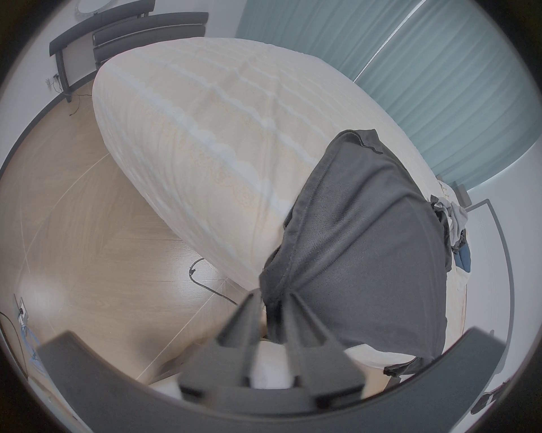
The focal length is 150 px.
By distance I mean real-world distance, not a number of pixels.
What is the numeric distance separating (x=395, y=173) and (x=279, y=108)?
0.278 m

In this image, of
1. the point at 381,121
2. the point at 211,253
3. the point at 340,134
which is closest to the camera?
the point at 211,253

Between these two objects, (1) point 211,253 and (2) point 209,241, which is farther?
(1) point 211,253

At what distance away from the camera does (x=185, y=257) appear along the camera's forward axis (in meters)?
0.443

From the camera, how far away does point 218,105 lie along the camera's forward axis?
14.6 centimetres

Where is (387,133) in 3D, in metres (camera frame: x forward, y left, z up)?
(0.406, -0.436, 0.307)

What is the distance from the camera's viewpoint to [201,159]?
12.2 cm

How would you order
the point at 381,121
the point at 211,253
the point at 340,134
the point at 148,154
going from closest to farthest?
the point at 148,154, the point at 211,253, the point at 340,134, the point at 381,121

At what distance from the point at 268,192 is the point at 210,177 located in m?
0.054

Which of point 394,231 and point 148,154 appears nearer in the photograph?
point 148,154

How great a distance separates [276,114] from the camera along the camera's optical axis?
176 millimetres

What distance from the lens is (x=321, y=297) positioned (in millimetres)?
107

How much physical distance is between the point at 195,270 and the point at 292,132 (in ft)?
1.592

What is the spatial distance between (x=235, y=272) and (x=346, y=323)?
0.142 metres

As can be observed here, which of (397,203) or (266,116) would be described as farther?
(397,203)

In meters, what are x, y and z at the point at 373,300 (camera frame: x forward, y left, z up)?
(0.121, -0.109, -0.089)

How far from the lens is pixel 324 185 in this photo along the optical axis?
0.150 m

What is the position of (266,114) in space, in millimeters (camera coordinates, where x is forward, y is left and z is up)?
(169, 5, 135)

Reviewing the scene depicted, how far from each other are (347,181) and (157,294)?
1.906 feet

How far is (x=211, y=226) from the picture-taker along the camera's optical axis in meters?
0.132

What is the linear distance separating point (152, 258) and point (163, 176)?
425 millimetres

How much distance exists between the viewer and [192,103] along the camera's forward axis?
0.440ft

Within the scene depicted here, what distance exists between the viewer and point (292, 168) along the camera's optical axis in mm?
149
